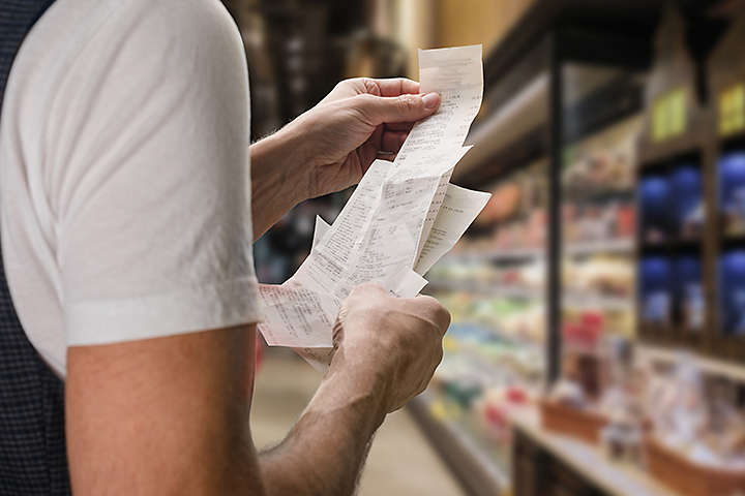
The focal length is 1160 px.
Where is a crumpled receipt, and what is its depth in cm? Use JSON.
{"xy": [389, 216], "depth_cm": 94.2}
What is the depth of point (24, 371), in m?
0.80
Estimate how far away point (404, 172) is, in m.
0.96
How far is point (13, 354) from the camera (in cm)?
79.7
